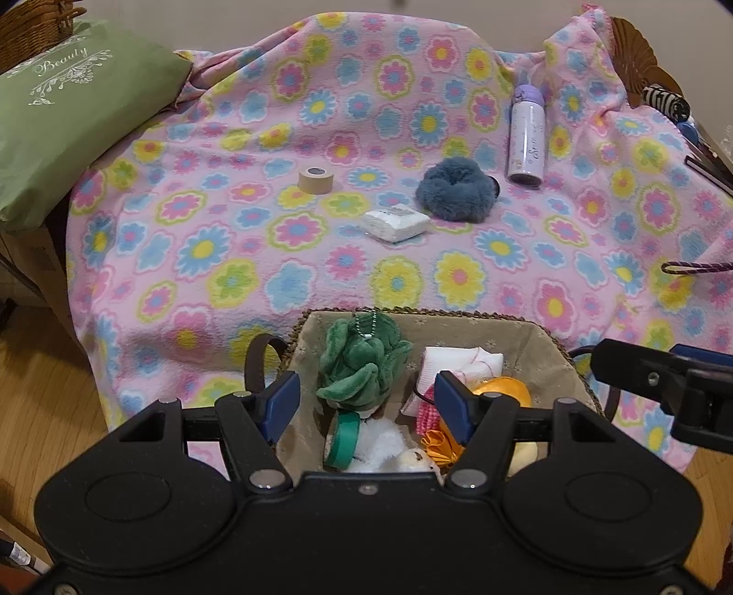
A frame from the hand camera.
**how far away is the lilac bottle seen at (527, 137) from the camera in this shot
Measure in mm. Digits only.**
491

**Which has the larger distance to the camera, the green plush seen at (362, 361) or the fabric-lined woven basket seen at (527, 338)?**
fabric-lined woven basket

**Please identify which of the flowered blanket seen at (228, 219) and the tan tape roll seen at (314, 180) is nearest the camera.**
flowered blanket

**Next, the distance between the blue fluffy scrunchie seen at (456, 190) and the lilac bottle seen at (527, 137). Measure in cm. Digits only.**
23.4

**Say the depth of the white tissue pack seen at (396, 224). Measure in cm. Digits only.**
34.9

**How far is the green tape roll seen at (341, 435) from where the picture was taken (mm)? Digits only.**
238

